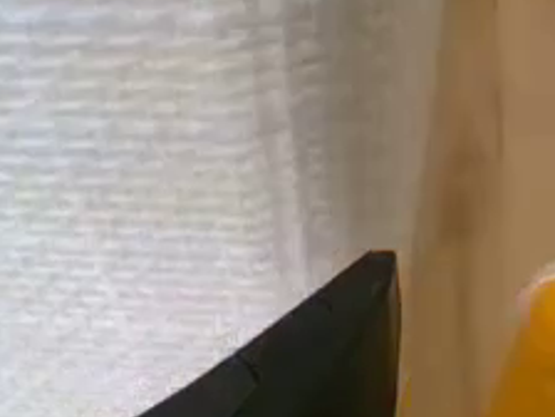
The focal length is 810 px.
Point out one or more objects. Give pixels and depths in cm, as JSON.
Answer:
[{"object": "bin wall", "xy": [33, 65], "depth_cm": 13.0}]

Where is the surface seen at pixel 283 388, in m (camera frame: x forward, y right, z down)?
(0.071, 0.001, 0.015)

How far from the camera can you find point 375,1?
0.413 ft

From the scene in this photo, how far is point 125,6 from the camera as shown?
0.120 m

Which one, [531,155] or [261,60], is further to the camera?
[531,155]

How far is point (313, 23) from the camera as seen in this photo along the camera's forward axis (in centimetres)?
12.1

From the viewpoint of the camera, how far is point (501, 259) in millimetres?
290

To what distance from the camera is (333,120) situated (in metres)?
0.134

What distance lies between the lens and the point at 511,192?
1.049 ft

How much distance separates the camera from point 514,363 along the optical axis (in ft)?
0.737

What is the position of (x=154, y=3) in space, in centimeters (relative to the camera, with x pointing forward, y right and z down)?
(11.8, -1.7, -2.9)

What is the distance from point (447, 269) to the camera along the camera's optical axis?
0.951 ft

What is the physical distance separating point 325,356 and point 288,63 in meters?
0.060

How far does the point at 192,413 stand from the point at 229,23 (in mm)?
67

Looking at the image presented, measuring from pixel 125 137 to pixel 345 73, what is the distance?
37 millimetres

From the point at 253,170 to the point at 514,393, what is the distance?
4.78 inches
